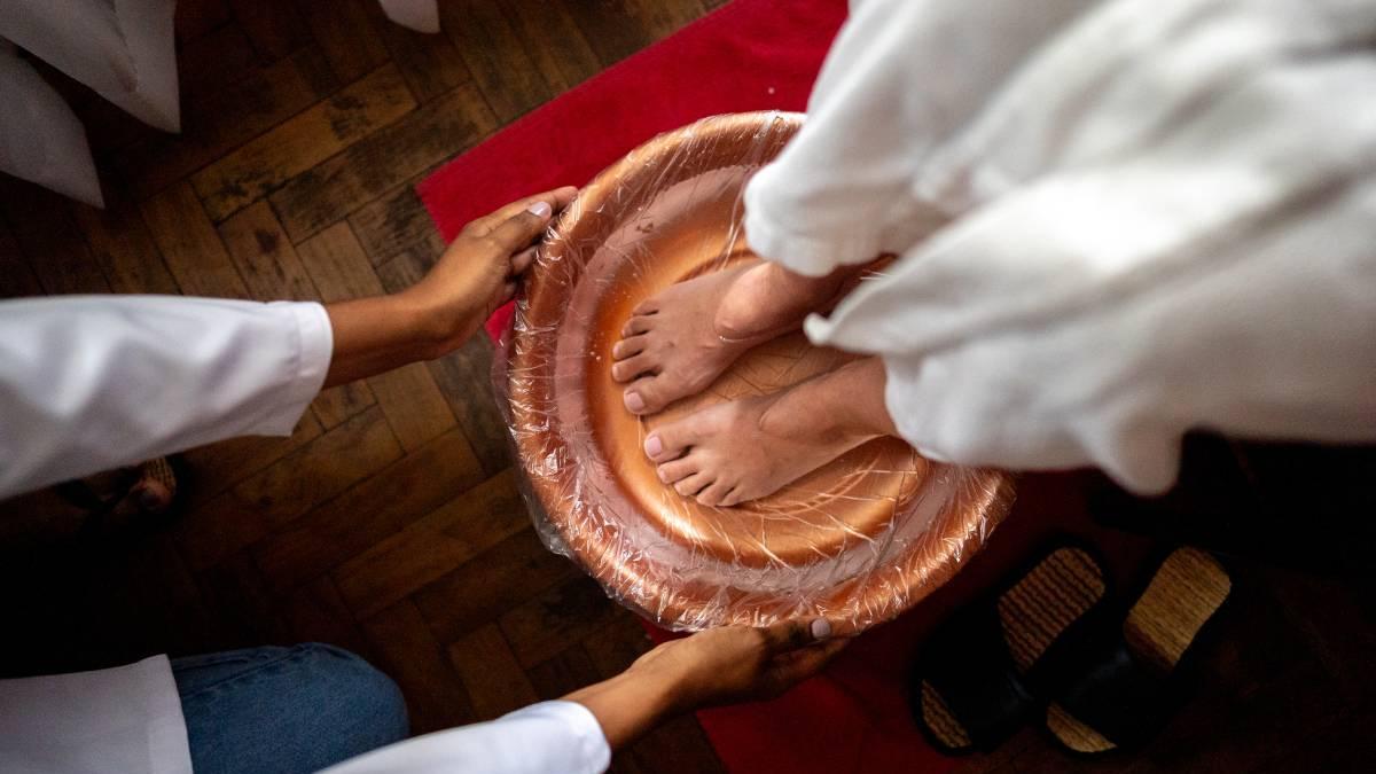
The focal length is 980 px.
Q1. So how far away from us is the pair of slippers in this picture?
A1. 84.4 centimeters

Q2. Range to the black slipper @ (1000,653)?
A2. 83.7 centimeters

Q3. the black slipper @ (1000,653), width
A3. 10.0 centimeters

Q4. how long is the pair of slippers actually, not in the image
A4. 28.7 centimeters

